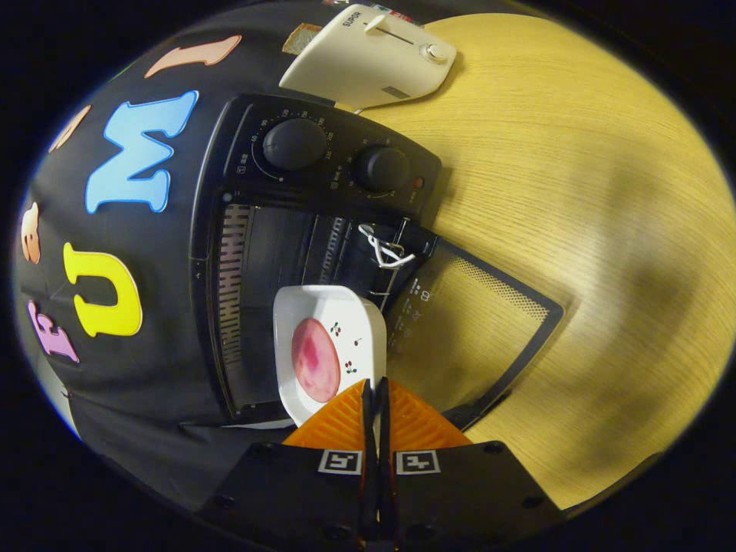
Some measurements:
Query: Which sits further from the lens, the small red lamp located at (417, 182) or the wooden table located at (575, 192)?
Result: small red lamp
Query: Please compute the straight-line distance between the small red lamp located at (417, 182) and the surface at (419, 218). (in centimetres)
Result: 3.5
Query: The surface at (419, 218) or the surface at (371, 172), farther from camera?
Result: surface at (419, 218)
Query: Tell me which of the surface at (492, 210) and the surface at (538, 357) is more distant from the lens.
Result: surface at (492, 210)
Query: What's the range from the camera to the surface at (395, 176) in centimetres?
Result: 15.6
